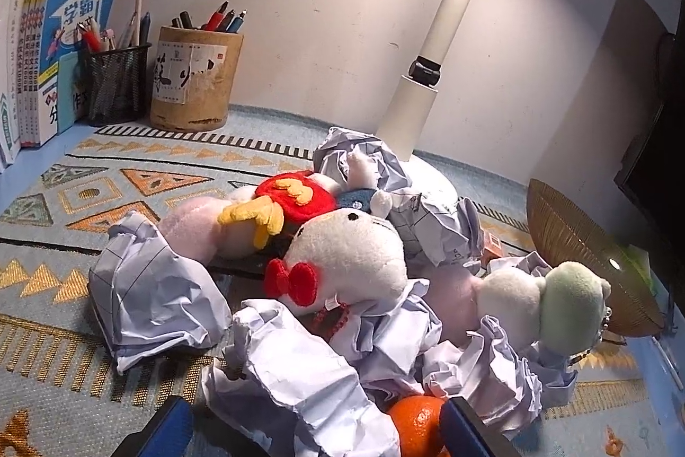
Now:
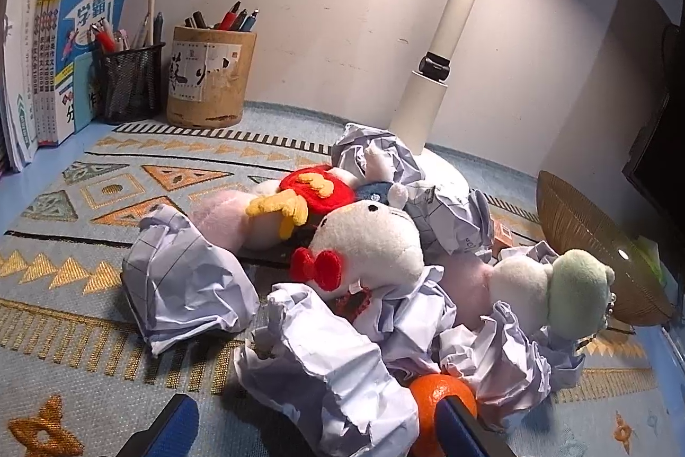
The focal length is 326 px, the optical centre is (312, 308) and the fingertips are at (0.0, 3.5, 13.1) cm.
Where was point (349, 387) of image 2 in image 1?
[323, 416]
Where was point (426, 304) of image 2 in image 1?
[409, 321]
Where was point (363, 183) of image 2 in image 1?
[345, 190]
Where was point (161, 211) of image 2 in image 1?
[130, 218]
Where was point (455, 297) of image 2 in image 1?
[441, 312]
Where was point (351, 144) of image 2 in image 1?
[334, 149]
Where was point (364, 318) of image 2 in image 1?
[342, 336]
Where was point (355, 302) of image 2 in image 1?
[332, 318]
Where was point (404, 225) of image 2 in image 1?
[386, 235]
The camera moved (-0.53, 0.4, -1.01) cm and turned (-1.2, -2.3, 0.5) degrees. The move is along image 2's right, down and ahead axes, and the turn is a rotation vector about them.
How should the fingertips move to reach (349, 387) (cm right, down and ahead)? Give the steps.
Same point in image 1: (323, 416)
Lens distortion: small
Without the rotation = (323, 416) rotated by (1.2, 2.3, -0.5) degrees = (337, 409)
Parallax in y = 409 − 387 = 22 px
Pixels from centre = 409 − 308 = 101 px
Depth = (focal length × move down − pixels from centre × move ahead) ÷ parallax = (326 × 0.4 − 101 × (-1.01)) ÷ 22 = (130.4 − (-102.01)) ÷ 22 = 232.41 ÷ 22 = 10.6 cm
Right of the camera = (x − centre x) × depth ÷ focal length = (349 − 312) × 10.6 ÷ 326 = 1.2 cm
Down from the camera = (y − centre y) × depth ÷ focal length = (387 − 308) × 10.6 ÷ 326 = 2.6 cm
Offset = (right, down, depth) − fingertips = (1.2, 2.6, 10.6) − (0.0, 3.5, 13.1) = (1.2, -0.9, -2.5) cm
Would closing now pinch that exact spot? maybe
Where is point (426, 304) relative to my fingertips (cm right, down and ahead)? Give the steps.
Same point in image 1: (409, 321)
Lens distortion: small
Without the rotation = (409, 321) rotated by (1.2, 2.3, -0.5) degrees = (423, 313)
Parallax in y = 313 − 304 = 9 px, too small to triangulate
Depth ≈ 13.7 cm
Right of the camera ≈ 5.0 cm
Down from the camera ≈ -0.2 cm
Offset = (right, down, depth) − fingertips = (5.0, -0.2, 13.7) − (0.0, 3.5, 13.1) = (5.0, -3.7, 0.6) cm
Would closing now pinch that exact spot? no
